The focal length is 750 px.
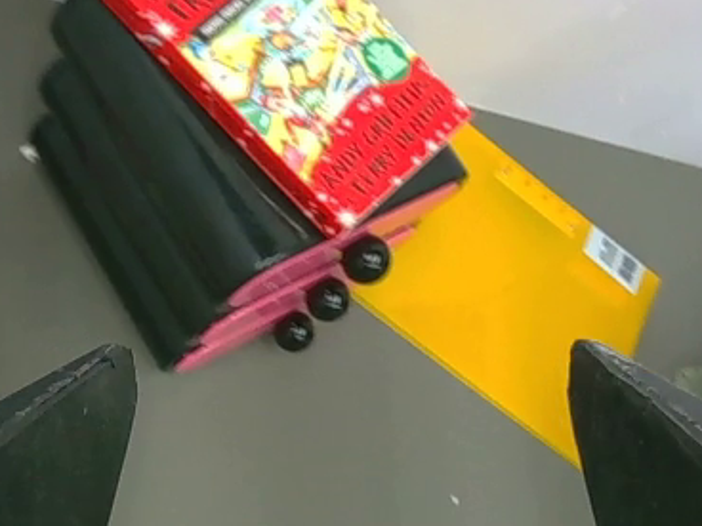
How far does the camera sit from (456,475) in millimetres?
591

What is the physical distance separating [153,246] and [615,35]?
50.3cm

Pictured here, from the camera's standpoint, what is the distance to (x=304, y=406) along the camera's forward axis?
0.556 metres

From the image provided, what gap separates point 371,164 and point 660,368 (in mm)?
482

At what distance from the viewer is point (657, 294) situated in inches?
31.07

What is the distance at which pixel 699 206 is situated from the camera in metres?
0.896

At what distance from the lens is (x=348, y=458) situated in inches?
21.88

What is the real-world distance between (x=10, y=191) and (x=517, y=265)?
441 mm

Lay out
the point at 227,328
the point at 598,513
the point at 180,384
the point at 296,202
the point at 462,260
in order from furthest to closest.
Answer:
the point at 462,260
the point at 180,384
the point at 227,328
the point at 296,202
the point at 598,513

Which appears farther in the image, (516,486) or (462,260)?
(462,260)

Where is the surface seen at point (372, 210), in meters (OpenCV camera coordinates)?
(0.012, -0.030, 0.425)

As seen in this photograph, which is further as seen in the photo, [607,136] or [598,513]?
[607,136]

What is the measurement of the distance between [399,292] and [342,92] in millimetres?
254

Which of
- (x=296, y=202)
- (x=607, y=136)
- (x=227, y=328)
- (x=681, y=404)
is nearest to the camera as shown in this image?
(x=681, y=404)

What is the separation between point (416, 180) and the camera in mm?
448

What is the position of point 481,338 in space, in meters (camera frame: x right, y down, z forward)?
(0.115, 0.066, 0.655)

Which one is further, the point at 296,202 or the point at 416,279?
the point at 416,279

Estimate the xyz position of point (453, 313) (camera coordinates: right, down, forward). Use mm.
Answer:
(89, 44, 653)

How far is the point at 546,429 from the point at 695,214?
39.4cm

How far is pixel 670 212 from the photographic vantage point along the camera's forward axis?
86.5 cm

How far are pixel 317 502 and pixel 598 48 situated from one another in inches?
19.66

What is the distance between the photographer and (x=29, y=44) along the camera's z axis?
0.571 metres

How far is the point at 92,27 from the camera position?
401 millimetres
